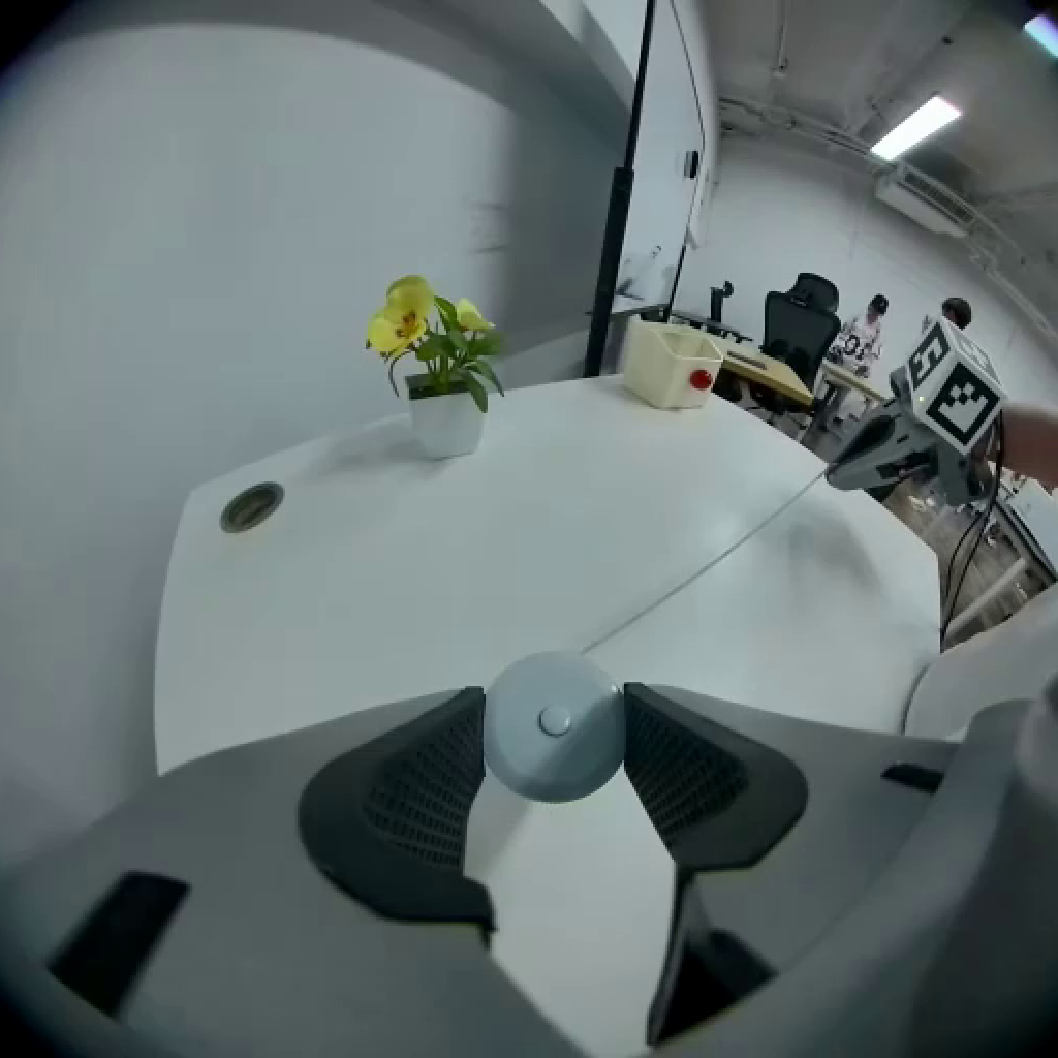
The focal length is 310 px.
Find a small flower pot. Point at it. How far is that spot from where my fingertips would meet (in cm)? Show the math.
Where the fingertips would meet: pixel (571, 675), depth ≈ 11.0 cm
Small flower pot: pixel (447, 424), depth ≈ 26.5 cm
Ahead = object depth − fingertip depth = 26.5 − 11.0 = 15.5 cm
Right of the fingertips ≈ -10.0 cm
Down from the fingertips ≈ -15.1 cm
Total distance = √(ahead² + right² + down²) = √(15.5² + (-10.0)² + (-15.1)²) = 23.8 cm
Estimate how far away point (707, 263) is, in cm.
290.9
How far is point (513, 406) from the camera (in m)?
0.391
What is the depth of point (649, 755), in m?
0.077
